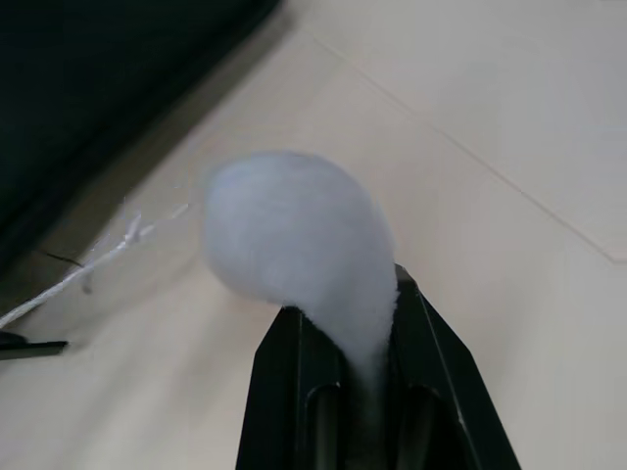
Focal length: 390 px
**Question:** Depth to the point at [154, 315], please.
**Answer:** 5.1 in or so.

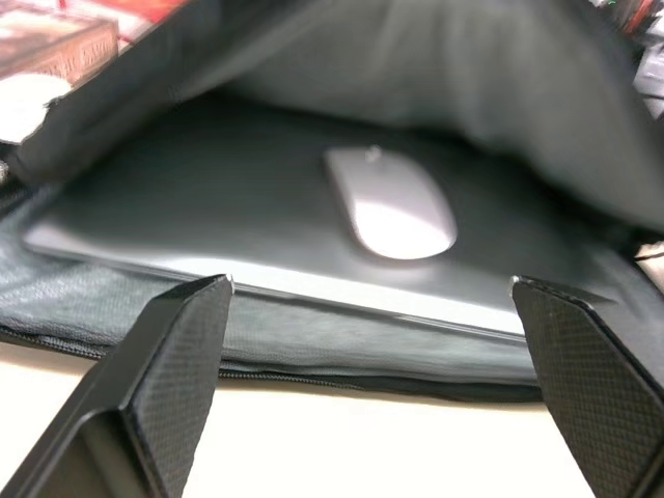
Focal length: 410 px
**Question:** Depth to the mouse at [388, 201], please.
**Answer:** 8.9 in or so.

